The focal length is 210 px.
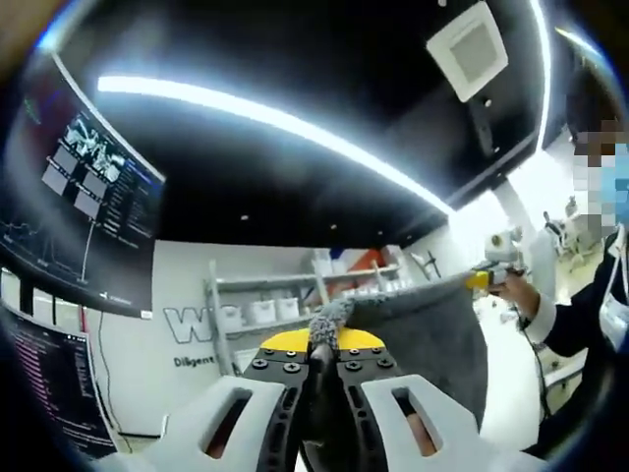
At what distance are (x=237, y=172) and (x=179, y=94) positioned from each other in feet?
3.996

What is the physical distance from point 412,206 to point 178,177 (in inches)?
161.51

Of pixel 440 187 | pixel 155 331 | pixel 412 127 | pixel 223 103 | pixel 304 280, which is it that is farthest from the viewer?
pixel 440 187

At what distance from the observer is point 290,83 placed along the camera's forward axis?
1485 millimetres

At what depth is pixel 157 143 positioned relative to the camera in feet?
4.577

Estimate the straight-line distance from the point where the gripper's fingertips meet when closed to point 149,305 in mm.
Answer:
379

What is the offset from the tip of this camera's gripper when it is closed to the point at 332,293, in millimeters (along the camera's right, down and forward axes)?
(264, 986, 3507)

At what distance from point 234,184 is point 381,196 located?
2.324 m

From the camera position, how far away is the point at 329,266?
3.313 m

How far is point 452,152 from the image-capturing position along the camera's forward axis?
2.790 metres

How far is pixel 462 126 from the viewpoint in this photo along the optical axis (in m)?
2.264

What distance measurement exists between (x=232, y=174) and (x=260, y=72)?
1154mm

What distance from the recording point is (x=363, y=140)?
7.584ft

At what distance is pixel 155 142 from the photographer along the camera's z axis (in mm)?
1376

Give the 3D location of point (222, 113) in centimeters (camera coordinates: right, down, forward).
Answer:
(-83.9, -107.1, 146.6)

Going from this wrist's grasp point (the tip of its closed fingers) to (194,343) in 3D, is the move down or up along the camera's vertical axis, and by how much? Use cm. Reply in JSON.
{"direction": "down", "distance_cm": 130.2}

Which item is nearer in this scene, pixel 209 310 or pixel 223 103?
pixel 223 103

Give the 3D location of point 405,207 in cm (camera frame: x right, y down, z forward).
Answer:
(176.7, -55.7, 394.1)

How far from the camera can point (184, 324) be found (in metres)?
2.058

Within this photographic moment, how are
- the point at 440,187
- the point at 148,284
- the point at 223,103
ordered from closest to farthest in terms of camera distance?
the point at 148,284
the point at 223,103
the point at 440,187

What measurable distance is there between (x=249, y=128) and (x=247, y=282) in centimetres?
173.4

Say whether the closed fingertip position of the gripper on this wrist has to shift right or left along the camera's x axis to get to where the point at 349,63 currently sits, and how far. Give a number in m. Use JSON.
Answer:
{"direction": "right", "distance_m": 0.283}

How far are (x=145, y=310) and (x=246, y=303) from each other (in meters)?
2.680

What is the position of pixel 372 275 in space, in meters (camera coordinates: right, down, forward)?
(1.140, 0.836, 4.178)

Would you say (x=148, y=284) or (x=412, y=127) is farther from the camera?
(x=412, y=127)

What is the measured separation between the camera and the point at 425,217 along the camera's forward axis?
470.0cm

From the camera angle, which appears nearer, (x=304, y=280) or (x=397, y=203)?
(x=304, y=280)
